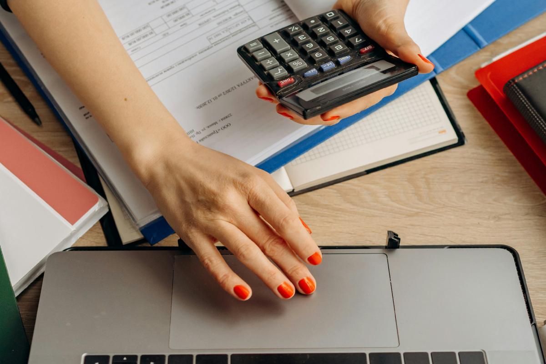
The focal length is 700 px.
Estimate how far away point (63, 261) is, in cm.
46.8
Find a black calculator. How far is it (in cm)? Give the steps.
Position in the image: (322, 63)
Endpoints: (240, 57), (415, 67)
Apparent span = sqrt((415 - 240)^2 + (67 - 57)^2) = 175 px
True span ≈ 12.2 cm
Depth = focal length * true span / apparent span = 700 * 12.2 / 175 = 48.8 cm
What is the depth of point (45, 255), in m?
0.474
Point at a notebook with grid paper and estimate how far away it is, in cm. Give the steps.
Position in the image: (378, 141)
Endpoints: (280, 184), (450, 110)
Apparent span = sqrt((450 - 280)^2 + (184 - 110)^2) = 185 px
True span ≈ 14.1 cm
Depth = focal length * true span / apparent span = 700 * 14.1 / 185 = 53.4 cm
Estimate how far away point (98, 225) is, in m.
0.506
